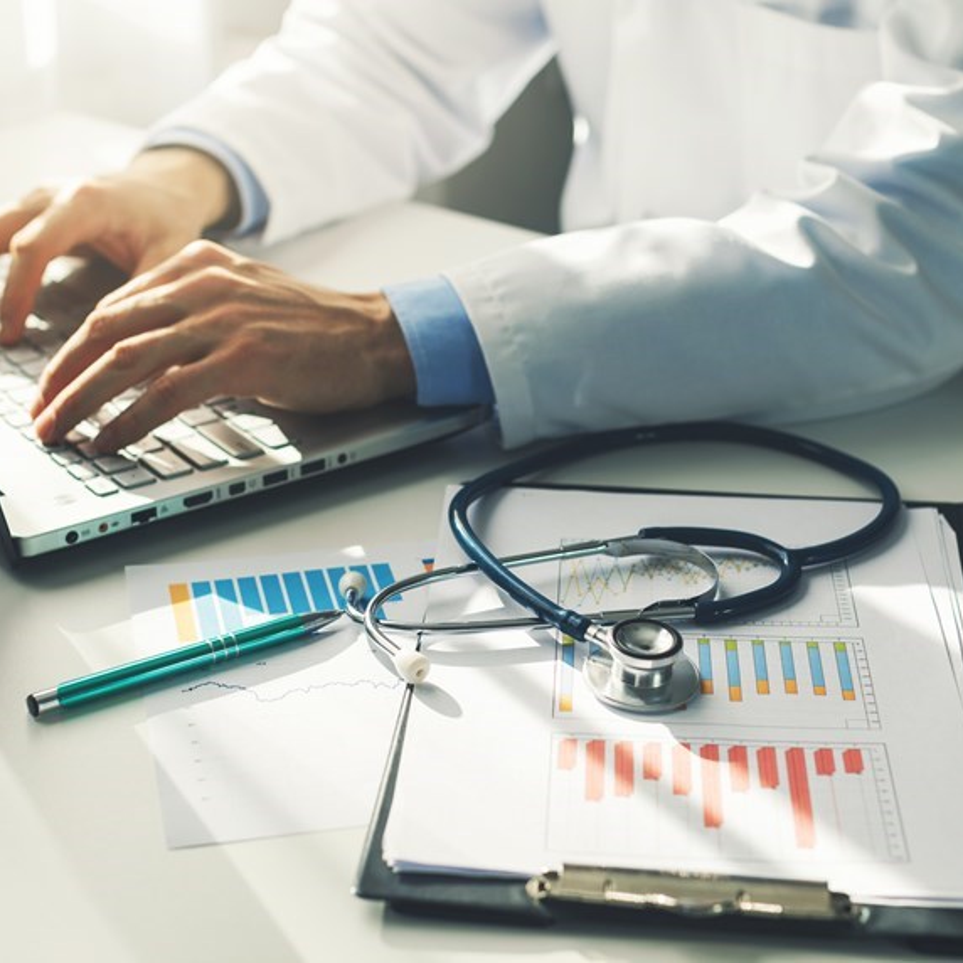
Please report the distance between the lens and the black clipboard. 719 millimetres
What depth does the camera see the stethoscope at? 826 millimetres
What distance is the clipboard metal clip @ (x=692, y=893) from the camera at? 725 millimetres
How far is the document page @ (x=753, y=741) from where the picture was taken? 798 millimetres
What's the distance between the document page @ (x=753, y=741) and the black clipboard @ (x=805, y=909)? 92 millimetres
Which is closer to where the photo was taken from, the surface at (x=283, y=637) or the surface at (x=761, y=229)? the surface at (x=283, y=637)
